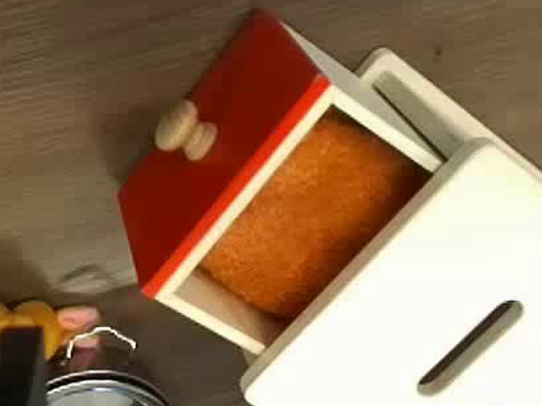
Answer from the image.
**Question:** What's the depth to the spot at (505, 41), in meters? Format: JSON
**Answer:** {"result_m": 0.486}

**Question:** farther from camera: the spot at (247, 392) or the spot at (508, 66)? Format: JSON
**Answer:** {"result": "spot at (508, 66)"}

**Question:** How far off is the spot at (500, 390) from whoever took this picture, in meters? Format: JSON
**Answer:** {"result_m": 0.437}

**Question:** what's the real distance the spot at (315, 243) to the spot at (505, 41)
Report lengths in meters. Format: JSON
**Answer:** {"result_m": 0.148}

